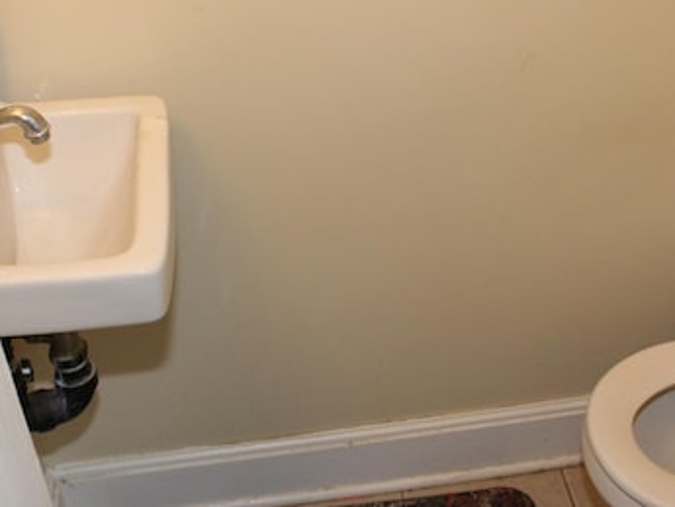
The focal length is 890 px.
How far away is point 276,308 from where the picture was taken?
1574mm

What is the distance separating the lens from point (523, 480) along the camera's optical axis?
6.18ft

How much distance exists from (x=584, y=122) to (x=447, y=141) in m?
0.23

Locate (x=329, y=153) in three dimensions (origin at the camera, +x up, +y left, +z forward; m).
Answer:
(0.16, 0.01, 1.40)

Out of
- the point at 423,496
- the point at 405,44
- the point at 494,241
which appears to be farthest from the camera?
the point at 423,496

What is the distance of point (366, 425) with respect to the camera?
179 centimetres

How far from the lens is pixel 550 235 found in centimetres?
157

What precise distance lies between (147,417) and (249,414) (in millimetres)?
189

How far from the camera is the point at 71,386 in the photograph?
4.35 feet

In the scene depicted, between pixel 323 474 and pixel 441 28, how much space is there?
0.95 m

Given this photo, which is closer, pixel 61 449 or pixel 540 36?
pixel 540 36

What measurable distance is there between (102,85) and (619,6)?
78 cm

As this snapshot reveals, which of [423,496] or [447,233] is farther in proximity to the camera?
[423,496]

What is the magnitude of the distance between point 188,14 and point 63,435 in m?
0.86

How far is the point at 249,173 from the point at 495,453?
85 centimetres

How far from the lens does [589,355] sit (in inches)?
69.5

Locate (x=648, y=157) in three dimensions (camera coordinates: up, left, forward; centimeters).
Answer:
(16, -53, 150)

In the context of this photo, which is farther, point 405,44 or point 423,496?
point 423,496

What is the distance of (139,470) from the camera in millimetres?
1743

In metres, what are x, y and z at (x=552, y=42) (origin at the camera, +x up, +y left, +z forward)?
(0.32, -0.33, 1.35)

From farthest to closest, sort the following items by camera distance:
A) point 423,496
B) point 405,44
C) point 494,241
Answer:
point 423,496
point 494,241
point 405,44

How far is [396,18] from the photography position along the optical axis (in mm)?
1285

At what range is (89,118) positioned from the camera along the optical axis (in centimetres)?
123
